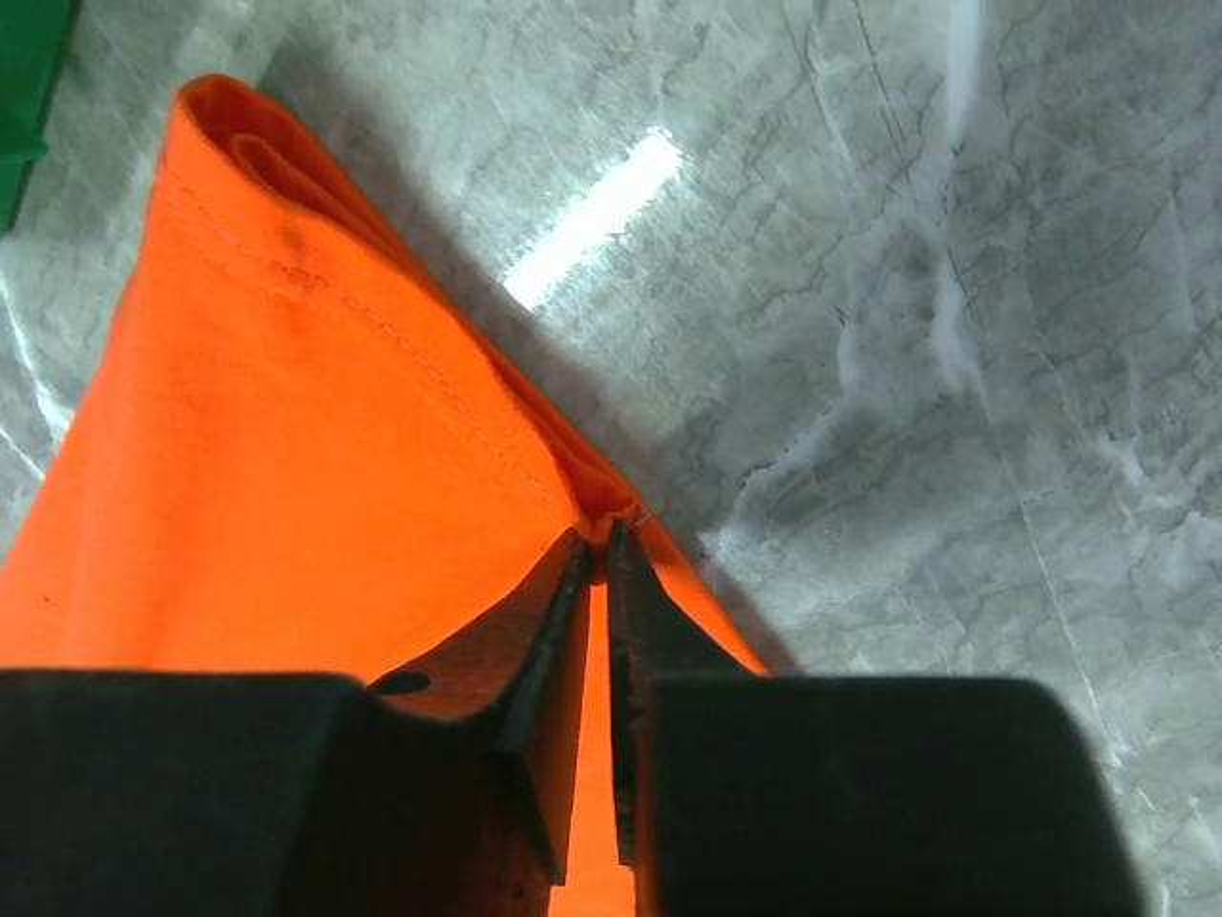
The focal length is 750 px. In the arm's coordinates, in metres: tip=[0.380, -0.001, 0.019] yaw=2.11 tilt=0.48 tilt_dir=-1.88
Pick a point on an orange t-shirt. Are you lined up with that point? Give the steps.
Orange t-shirt: at (302, 476)
Spot straight below the gripper: (599, 547)
Error right in the image: about -0.081 m
Error up in the image: about -0.005 m (as if seen from straight overhead; perspective puts the point's pixel above the landing spot)
Image right, in the arm's axes = (cos(yaw), sin(yaw)) = (cos(2.11), sin(2.11)) = (-0.513, 0.858)
Image up, in the arm's axes = (-sin(yaw), cos(yaw)) = (-0.858, -0.513)
Move = error right * image right + error up * image up = -0.081 * (-0.513, 0.858) + (-0.005) * (-0.858, -0.513) = (0.046, -0.067) m
Target = tip + move = (0.380, -0.001) + (0.046, -0.067) = (0.426, -0.068) m
Length of the move = sqrt(0.046^2 + (-0.067)^2) = 0.081 m
Lined up (within 0.02 m)? 0.081 >= 0.02, so no
